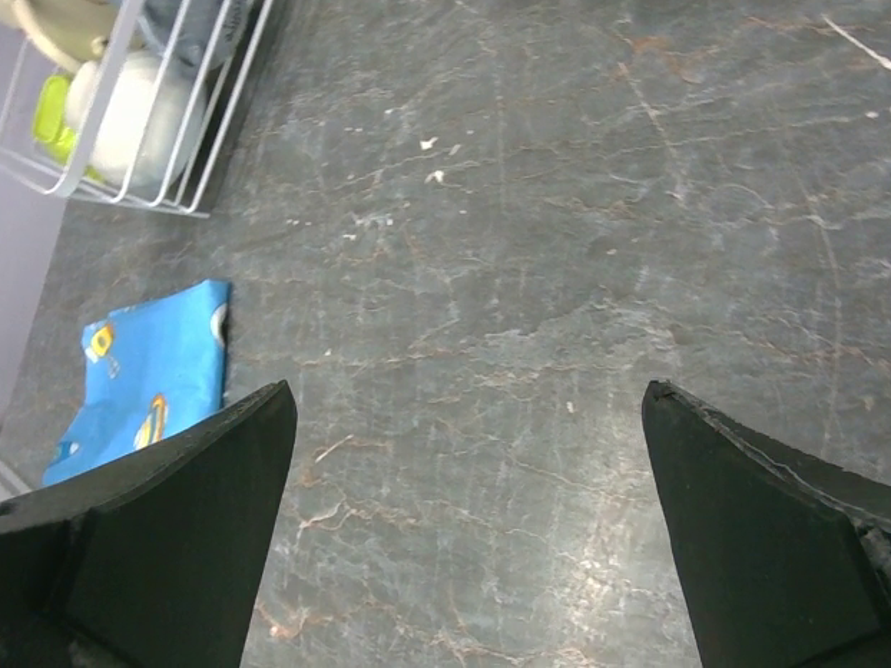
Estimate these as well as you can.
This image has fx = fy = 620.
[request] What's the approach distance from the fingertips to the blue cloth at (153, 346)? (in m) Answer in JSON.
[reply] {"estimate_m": 0.208}
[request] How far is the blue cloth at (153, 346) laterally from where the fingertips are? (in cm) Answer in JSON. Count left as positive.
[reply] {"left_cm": 24.6}
